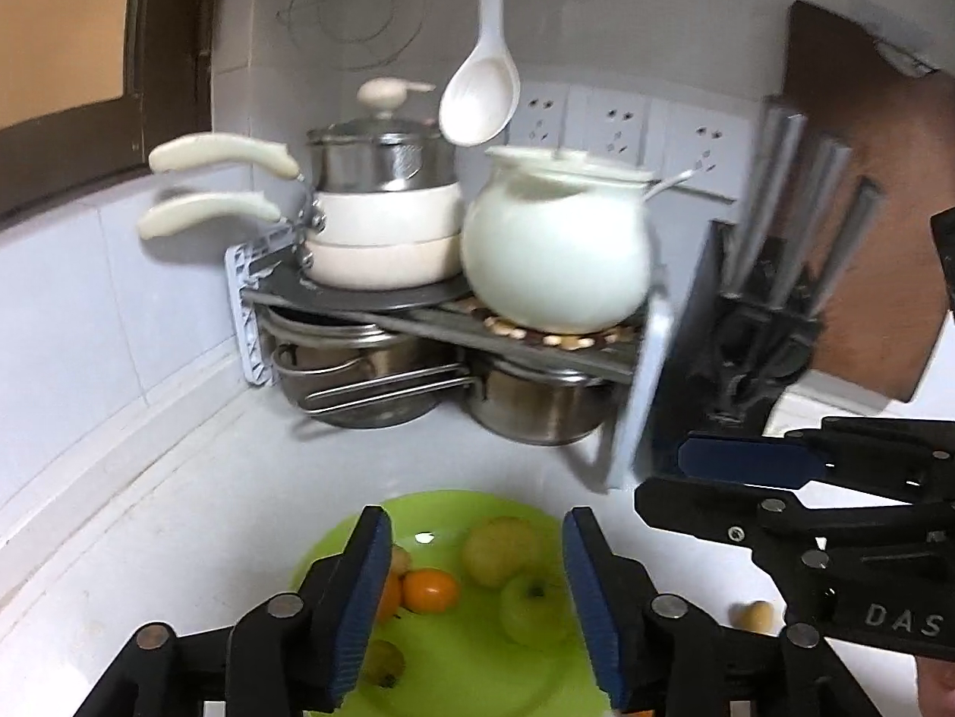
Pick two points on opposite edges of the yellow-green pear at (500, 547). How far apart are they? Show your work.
Actual size ≈ 5.3 cm
Endpoints: (465, 570), (535, 527)
Size in pixels = √((535 - 465)² + (570 - 527)²) = 82 px
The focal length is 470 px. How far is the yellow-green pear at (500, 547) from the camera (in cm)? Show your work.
Depth = focal length · actual size / size in pixels = 470 · 5.3 / 82 = 30.4 cm
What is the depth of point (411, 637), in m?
0.267
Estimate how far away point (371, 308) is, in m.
0.366
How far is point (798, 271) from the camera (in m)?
0.239
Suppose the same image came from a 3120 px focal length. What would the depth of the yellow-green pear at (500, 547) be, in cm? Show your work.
Depth = focal length · actual size / size in pixels = 3120 · 5.3 / 82 = 201.7 cm
